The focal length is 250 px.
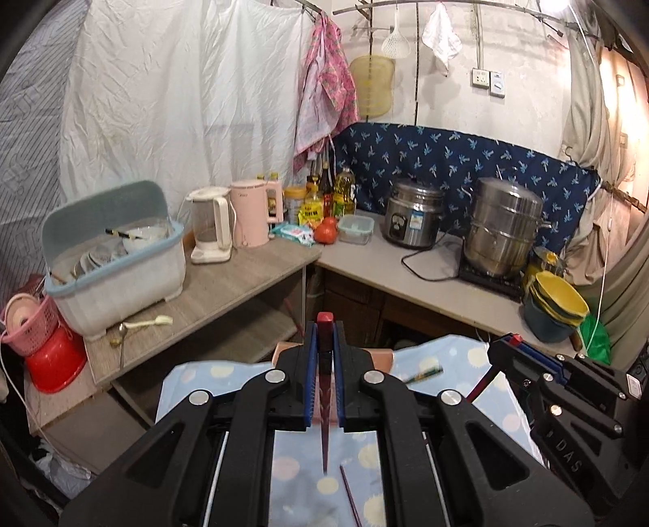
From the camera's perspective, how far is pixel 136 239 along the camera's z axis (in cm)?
54.9

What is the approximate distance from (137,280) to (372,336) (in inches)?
36.01

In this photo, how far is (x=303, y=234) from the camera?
3.238 feet

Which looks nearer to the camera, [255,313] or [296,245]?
[296,245]

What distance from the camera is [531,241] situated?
2.117ft

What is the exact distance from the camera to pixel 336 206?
1176 millimetres

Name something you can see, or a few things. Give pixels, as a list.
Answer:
- red chopstick (325, 365)

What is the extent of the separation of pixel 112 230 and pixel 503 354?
2.674 feet

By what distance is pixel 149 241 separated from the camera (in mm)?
553

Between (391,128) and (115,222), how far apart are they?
1.232 metres

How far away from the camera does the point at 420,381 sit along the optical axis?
462 mm

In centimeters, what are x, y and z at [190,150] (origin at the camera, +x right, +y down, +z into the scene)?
(-46.0, -38.6, 70.1)

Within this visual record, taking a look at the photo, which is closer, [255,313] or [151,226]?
[151,226]

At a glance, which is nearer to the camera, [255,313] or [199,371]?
[199,371]

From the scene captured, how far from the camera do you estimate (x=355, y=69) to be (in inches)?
44.37

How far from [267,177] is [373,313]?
0.757 metres

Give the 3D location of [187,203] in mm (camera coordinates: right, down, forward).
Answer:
(-496, -216, 789)

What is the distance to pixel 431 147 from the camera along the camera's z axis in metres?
1.024
